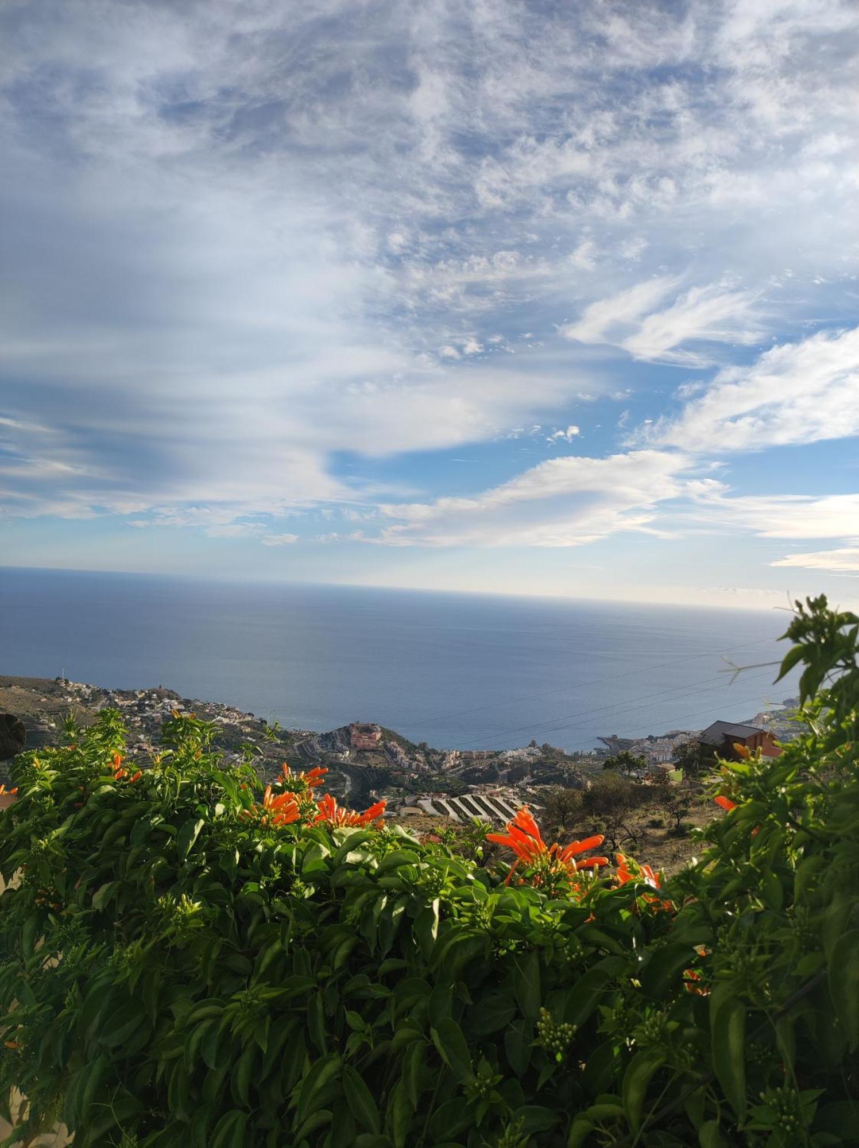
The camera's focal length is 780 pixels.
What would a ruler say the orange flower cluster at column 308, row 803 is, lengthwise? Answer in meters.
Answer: 0.139
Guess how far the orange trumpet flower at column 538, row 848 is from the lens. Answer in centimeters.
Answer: 61.1
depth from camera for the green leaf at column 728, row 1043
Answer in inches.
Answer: 16.7
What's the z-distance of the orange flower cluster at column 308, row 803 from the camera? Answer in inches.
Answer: 30.5
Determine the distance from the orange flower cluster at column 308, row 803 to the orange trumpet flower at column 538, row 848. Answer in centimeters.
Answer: 26.3
